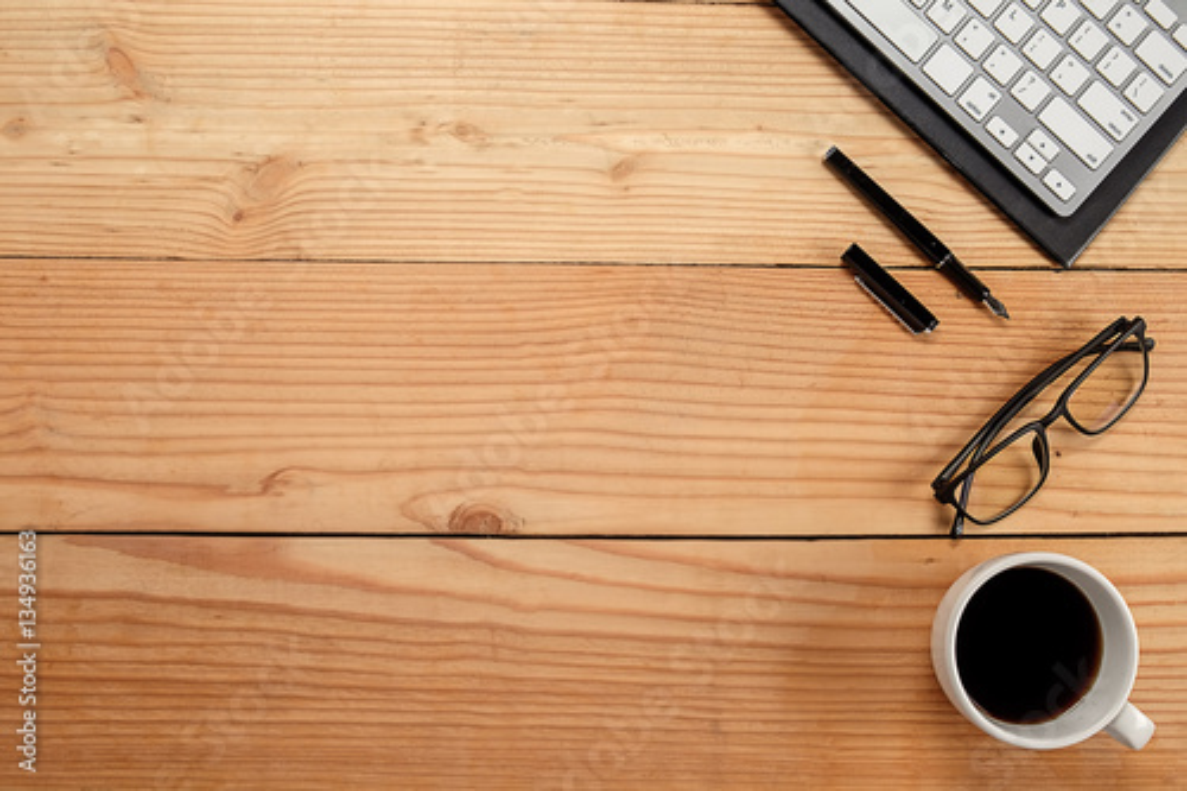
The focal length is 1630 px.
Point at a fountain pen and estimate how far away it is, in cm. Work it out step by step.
Location: (915, 231)
Opposite edges: (829, 150), (1007, 317)
Apparent size = sqrt((1007 - 829)^2 + (317 - 150)^2) = 244 px
Real size ≈ 11.9 cm
Distance from the camera = focal length * real size / apparent size = 1630 * 11.9 / 244 = 79.5 cm
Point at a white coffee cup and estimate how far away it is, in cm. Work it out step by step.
Location: (1107, 678)
Opposite edges: (946, 597), (1152, 723)
Apparent size = sqrt((1152 - 946)^2 + (723 - 597)^2) = 241 px
Real size ≈ 11.0 cm
Distance from the camera = focal length * real size / apparent size = 1630 * 11.0 / 241 = 74.4 cm
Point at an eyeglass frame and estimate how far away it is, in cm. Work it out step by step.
Location: (1038, 426)
Opposite edges: (946, 504), (1145, 324)
Apparent size = sqrt((1145 - 946)^2 + (504 - 324)^2) = 268 px
Real size ≈ 12.9 cm
Distance from the camera = focal length * real size / apparent size = 1630 * 12.9 / 268 = 78.5 cm
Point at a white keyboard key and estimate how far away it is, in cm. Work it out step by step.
Location: (1076, 131)
Opposite edges: (1048, 105), (1102, 160)
Apparent size = sqrt((1102 - 1048)^2 + (160 - 105)^2) = 77 px
Real size ≈ 3.7 cm
Distance from the camera = focal length * real size / apparent size = 1630 * 3.7 / 77 = 78.3 cm
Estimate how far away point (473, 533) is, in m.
0.78
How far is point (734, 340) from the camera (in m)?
0.79
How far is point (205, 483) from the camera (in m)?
0.77
